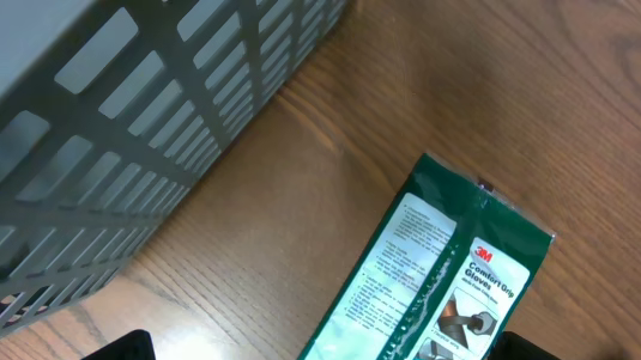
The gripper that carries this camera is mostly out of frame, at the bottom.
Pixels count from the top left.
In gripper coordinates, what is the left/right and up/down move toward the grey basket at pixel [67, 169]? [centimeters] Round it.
The gripper should go 8cm left and 3cm up.

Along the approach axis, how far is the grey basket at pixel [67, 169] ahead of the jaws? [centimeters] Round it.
Roughly 5cm ahead of the tips.

